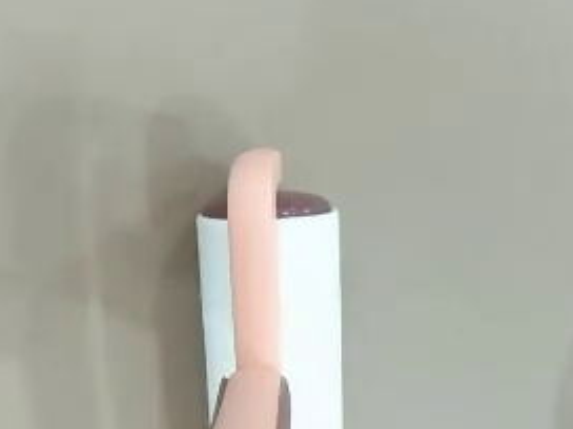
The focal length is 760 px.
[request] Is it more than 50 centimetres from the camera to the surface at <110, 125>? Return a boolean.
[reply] false
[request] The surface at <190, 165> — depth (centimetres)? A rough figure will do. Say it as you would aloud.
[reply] twenty-five centimetres
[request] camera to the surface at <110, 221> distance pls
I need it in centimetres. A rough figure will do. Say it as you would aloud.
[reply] twenty-three centimetres
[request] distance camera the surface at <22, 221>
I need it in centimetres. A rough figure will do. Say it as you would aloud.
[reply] twenty-one centimetres
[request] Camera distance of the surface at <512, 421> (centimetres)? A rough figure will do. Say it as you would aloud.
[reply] thirty-seven centimetres
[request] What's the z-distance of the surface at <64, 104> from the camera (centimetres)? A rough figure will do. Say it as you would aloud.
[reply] twenty-two centimetres
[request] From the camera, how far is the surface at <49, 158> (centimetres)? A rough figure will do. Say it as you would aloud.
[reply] twenty-two centimetres
